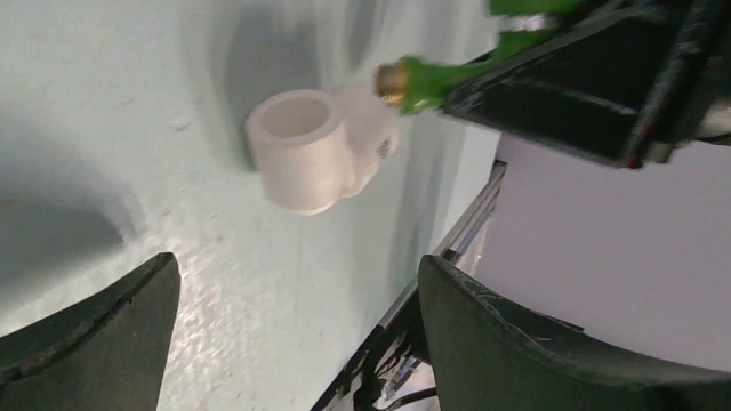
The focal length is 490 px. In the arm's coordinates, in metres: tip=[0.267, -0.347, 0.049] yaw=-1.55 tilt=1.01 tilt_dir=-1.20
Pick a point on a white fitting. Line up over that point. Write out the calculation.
White fitting: pixel (324, 136)
Going straight down, the gripper lands at: (194, 219)
Error right in the image: about 0.031 m
Error up in the image: about 0.028 m
Image right, in the arm's axes = (cos(yaw), sin(yaw)) = (cos(-1.55), sin(-1.55)) = (0.021, -1.000)
Image up, in the arm's axes = (-sin(yaw), cos(yaw)) = (1.000, 0.021)
Move = error right * image right + error up * image up = 0.031 * (0.021, -1.000) + 0.028 * (1.000, 0.021) = (0.029, -0.030) m
Goal = tip + move = (0.267, -0.347) + (0.029, -0.030) = (0.296, -0.377) m
Length of the move = sqrt(0.029^2 + (-0.030)^2) = 0.042 m
Lined up to begin with (within 0.02 m)? 0.042 >= 0.02, so no
